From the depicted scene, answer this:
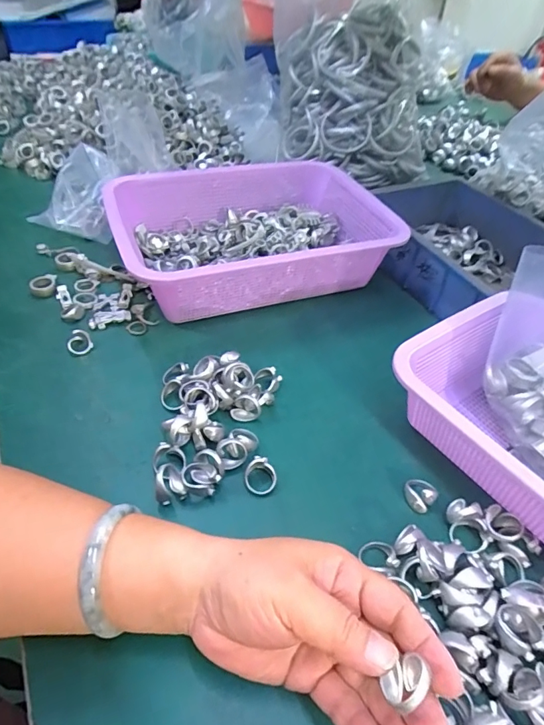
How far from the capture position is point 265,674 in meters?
0.23

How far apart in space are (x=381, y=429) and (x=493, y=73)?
0.86m

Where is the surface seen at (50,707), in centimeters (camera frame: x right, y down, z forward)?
(-11.8, 18.4, 23.9)

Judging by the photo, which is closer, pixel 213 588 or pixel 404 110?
pixel 213 588

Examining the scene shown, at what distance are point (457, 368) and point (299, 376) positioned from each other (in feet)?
0.48

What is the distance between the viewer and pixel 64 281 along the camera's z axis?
491 millimetres

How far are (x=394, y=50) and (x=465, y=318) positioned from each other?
0.44 meters

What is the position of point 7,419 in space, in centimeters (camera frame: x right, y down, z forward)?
(-21.7, 4.7, 36.7)

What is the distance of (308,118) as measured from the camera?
641 mm

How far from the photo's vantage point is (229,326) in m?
0.47

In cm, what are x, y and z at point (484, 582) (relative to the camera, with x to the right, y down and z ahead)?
(13.0, 13.5, 27.4)

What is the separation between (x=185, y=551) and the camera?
0.768 feet

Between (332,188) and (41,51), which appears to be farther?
(41,51)

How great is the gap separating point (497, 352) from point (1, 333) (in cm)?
45.8

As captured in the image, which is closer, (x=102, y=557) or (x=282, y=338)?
(x=102, y=557)

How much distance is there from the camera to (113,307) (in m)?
0.48

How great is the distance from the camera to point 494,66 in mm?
870

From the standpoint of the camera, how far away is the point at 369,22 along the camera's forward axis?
60.3cm

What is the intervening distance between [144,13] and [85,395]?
3.750 ft

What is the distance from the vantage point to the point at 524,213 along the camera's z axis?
56.4 centimetres

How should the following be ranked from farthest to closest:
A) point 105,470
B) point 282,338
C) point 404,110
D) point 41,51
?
point 41,51, point 404,110, point 282,338, point 105,470

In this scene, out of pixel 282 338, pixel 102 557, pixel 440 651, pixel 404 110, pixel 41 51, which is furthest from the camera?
pixel 41 51

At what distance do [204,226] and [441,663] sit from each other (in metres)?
0.50
